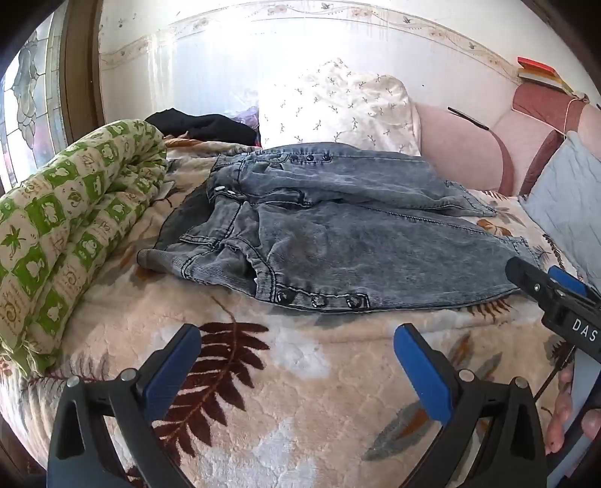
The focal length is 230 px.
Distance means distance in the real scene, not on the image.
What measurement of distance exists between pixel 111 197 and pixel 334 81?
0.56m

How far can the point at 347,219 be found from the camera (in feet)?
0.89

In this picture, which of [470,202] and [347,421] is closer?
[347,421]

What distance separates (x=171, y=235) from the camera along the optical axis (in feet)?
0.80

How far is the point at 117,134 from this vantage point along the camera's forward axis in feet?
0.73

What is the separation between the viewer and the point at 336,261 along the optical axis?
220 mm

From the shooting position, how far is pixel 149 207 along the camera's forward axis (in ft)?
1.01

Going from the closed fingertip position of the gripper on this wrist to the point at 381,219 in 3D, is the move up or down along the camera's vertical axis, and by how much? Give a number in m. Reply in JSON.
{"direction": "up", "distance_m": 0.083}

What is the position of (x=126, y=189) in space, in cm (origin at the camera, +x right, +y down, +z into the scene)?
(-25.8, -10.5, 26.9)

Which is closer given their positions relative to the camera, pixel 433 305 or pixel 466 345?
pixel 466 345

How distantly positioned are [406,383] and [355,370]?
0.128 feet

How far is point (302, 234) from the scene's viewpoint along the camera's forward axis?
24.3 centimetres

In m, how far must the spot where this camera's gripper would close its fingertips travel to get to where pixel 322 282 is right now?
0.07

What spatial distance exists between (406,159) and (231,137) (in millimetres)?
418

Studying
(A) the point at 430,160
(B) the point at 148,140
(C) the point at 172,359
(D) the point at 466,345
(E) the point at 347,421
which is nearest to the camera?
(C) the point at 172,359

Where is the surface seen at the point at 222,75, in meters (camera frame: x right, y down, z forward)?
(-0.287, -0.709, 0.653)

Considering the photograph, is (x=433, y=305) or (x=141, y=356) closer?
(x=141, y=356)

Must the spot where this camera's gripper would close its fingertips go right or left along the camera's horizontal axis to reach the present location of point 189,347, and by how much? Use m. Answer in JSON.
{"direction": "left", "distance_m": 0.047}

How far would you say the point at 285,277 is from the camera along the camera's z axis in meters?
0.20

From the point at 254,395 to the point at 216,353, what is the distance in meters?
0.04

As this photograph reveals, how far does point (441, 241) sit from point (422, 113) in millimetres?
486

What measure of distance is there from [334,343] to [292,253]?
9.4cm

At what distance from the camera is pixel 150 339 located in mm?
142

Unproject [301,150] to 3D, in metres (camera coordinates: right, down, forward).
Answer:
(0.010, -0.197, 0.392)

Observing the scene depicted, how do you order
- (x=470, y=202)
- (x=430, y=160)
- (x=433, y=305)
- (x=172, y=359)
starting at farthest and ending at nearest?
1. (x=430, y=160)
2. (x=470, y=202)
3. (x=433, y=305)
4. (x=172, y=359)

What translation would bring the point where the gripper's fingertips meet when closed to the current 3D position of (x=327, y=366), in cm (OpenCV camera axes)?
(2.1, 3.8, 1.2)

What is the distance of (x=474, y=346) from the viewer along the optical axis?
5.64 inches
